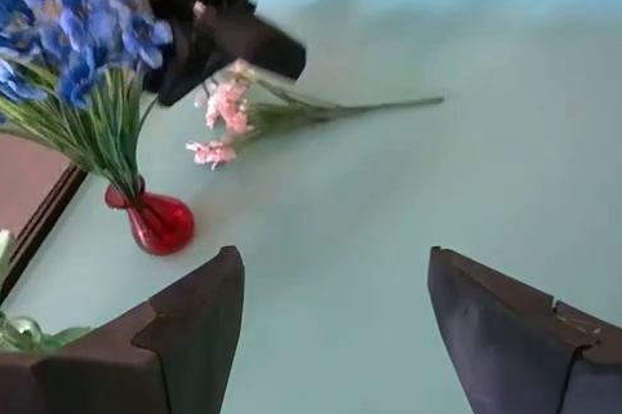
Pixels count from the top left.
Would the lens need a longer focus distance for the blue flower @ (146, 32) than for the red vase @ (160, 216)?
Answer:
no
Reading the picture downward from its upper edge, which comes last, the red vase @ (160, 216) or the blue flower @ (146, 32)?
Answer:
the red vase
